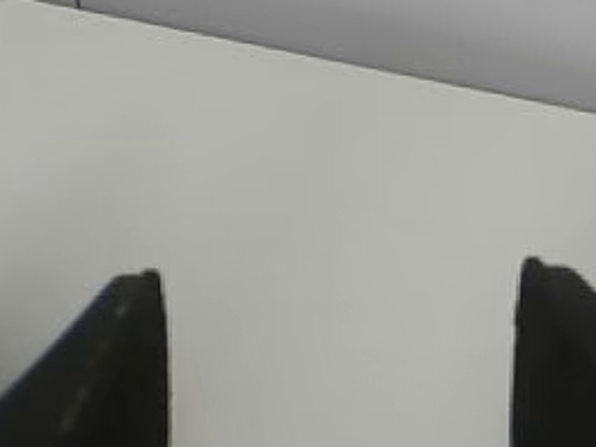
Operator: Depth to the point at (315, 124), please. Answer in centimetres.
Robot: 53.4 cm.
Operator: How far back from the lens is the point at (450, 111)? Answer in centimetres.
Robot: I'd estimate 52.7 cm.
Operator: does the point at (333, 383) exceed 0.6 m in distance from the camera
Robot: No.
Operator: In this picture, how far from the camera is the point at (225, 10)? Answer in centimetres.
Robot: 59.8 cm or so.
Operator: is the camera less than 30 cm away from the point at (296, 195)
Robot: No.
